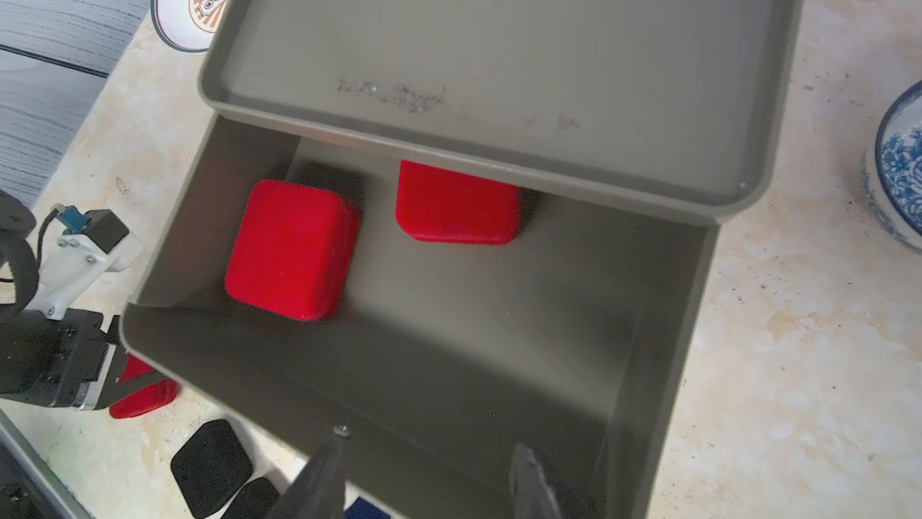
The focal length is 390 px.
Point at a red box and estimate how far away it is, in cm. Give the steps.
Position in the image: (297, 238)
Endpoints: (239, 233), (347, 266)
Span in the image = √((347 - 239)² + (266 - 233)²) = 113 px
Physical span ≈ 5.4 cm
Distance = focal length · physical span / span in the image = 390 · 5.4 / 113 = 18.6 cm
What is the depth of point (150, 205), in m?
0.449
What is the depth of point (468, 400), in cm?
16.8
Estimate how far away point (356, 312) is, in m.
0.189
